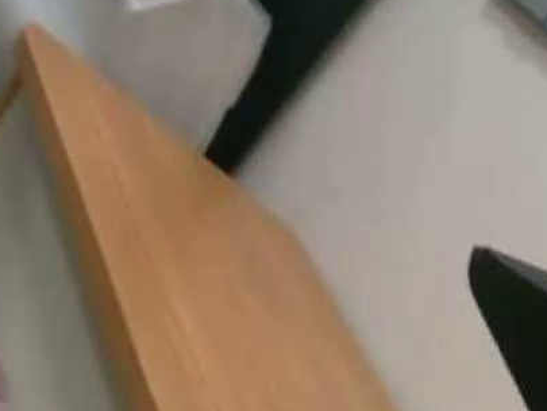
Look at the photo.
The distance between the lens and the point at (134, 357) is 25.5 centimeters.
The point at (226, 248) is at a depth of 43.7 centimeters.
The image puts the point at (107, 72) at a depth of 52.4 centimeters.
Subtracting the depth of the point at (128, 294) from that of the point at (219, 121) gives 37.6 centimeters.
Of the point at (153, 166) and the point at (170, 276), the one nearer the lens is the point at (170, 276).
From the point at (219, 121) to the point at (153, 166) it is 24.7 centimeters.
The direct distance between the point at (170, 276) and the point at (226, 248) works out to 10.9 centimeters.
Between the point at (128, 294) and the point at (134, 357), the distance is 3.1 centimeters.
